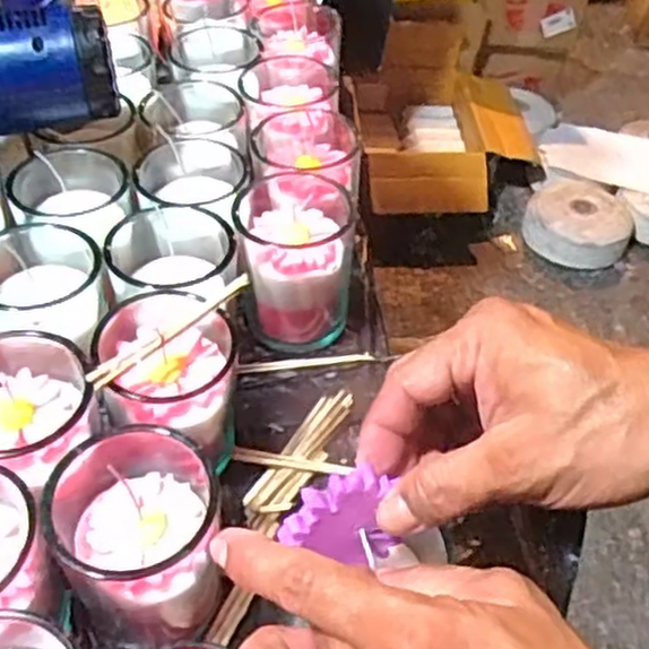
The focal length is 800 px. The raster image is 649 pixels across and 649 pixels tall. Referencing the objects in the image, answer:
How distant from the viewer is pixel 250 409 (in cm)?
48.8

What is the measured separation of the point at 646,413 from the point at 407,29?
5.248 feet

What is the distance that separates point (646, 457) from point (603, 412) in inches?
0.84

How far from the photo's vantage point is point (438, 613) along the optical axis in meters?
0.237

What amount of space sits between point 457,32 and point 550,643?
1725 mm

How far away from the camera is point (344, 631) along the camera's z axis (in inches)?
9.55

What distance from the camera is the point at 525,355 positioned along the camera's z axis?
292mm

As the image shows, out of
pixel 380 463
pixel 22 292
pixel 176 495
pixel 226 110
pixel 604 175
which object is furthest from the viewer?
pixel 604 175

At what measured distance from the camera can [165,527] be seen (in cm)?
35.9

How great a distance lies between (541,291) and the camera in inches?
63.04

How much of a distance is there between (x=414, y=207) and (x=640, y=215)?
48.6cm

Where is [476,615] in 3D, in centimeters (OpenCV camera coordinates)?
(4.6, 8.7, 24.0)

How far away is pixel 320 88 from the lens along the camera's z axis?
1.959 ft

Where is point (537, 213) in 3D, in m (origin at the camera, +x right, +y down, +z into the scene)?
(0.434, -0.227, 1.622)

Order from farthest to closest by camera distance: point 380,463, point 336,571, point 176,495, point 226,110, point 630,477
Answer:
1. point 226,110
2. point 176,495
3. point 380,463
4. point 630,477
5. point 336,571

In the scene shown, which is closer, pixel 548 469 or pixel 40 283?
pixel 548 469

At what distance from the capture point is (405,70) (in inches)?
70.64

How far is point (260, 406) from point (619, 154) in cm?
152.3

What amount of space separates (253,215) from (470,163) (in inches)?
47.36

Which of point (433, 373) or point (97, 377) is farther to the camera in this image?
point (97, 377)

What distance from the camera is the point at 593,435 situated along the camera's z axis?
28.3 cm

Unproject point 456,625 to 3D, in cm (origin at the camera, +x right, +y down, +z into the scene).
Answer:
(3.9, 8.8, 23.5)

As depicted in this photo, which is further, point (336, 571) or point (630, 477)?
point (630, 477)
